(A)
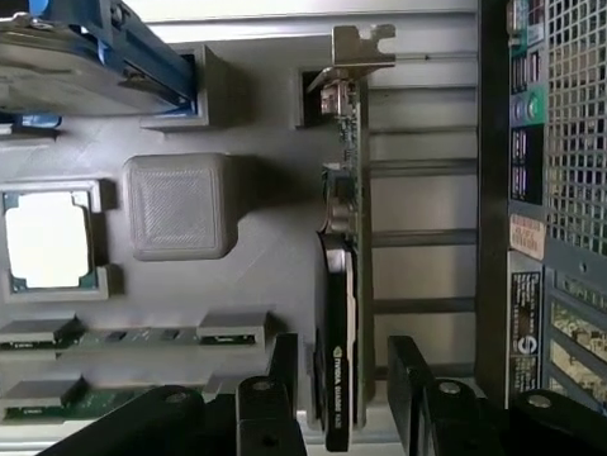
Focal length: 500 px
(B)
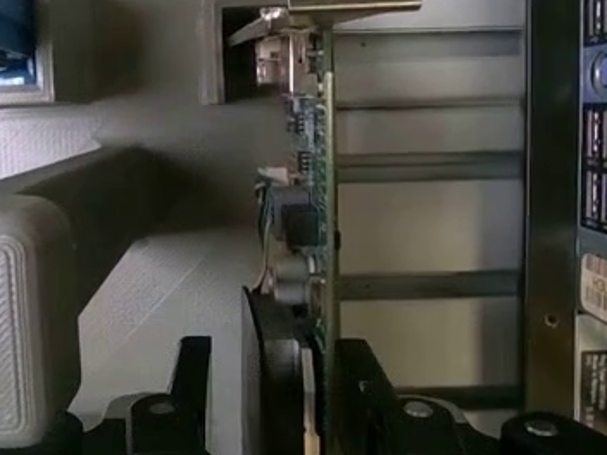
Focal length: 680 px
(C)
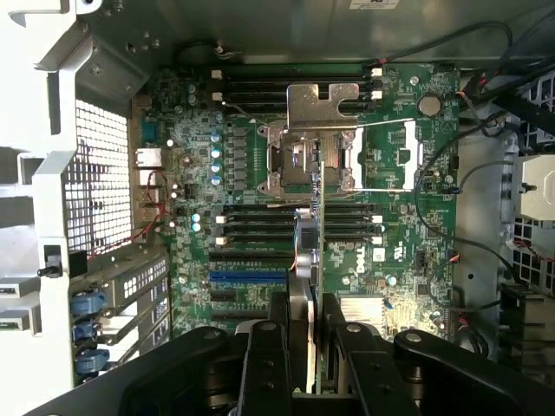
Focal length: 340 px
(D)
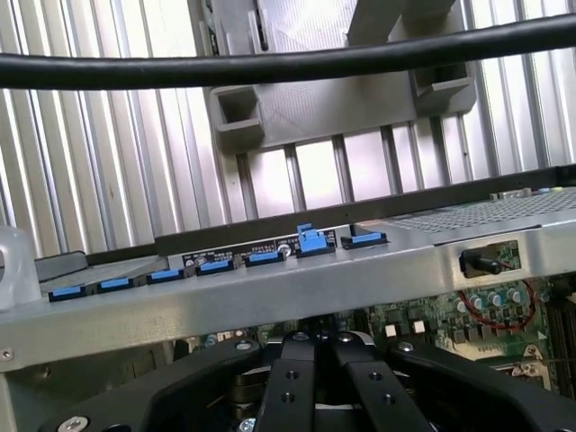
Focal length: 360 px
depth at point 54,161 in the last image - 29.0 centimeters
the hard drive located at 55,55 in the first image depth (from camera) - 13.4 centimeters
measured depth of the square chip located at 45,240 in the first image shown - 26.2 centimeters
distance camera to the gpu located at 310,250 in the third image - 15.1 centimeters
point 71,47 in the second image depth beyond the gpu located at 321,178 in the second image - 4.1 centimeters
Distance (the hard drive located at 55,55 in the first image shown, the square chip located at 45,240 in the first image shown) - 15.4 centimeters
